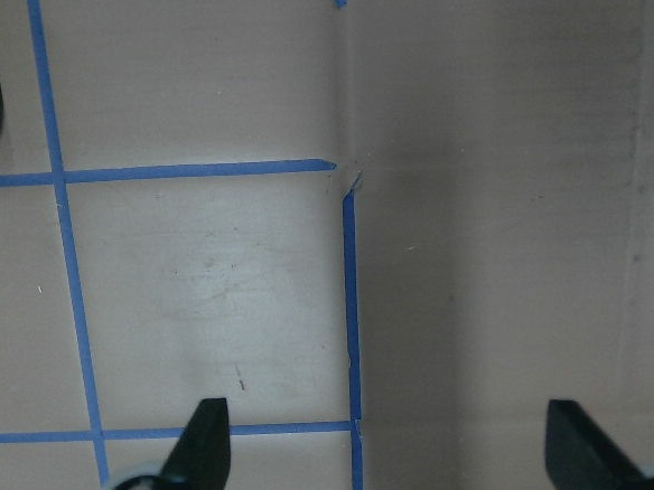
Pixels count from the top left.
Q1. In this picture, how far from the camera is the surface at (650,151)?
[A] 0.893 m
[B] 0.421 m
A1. [B]

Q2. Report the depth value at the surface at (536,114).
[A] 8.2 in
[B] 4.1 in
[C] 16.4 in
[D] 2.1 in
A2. [C]

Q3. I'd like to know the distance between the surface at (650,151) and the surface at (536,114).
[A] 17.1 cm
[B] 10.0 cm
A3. [B]

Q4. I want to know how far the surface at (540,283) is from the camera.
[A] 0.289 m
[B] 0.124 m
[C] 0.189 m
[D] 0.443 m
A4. [D]

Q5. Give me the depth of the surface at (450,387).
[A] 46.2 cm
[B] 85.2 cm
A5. [A]

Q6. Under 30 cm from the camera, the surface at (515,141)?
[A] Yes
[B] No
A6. [B]

